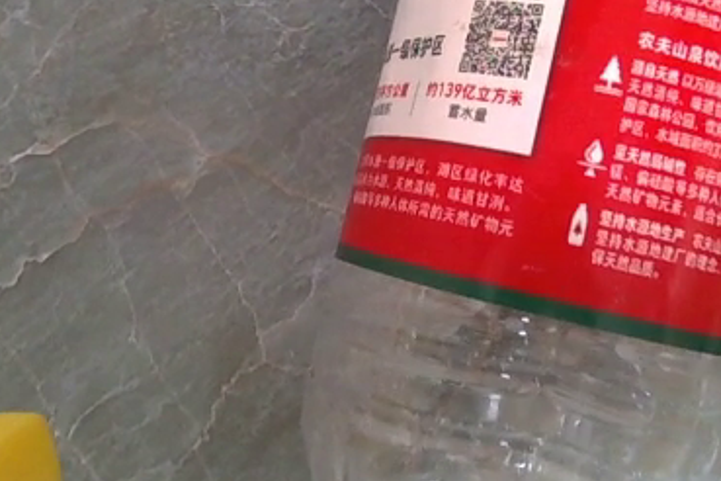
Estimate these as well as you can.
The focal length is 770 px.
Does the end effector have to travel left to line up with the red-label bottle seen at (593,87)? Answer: no
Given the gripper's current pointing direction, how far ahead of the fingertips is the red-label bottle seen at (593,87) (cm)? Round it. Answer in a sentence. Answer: That'd be 2 centimeters.
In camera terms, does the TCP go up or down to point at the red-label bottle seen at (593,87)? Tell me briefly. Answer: Up, as the camera sees it.
